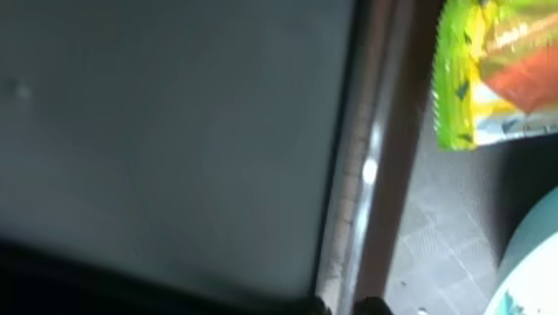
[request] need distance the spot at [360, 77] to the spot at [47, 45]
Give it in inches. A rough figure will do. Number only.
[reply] 5
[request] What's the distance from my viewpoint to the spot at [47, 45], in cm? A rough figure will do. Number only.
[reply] 20
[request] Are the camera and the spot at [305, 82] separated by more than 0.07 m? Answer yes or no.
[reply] Yes
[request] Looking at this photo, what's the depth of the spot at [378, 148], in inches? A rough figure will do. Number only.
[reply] 7
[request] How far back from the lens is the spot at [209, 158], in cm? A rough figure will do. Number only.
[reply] 20
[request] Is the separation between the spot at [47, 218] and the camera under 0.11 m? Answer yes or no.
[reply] No
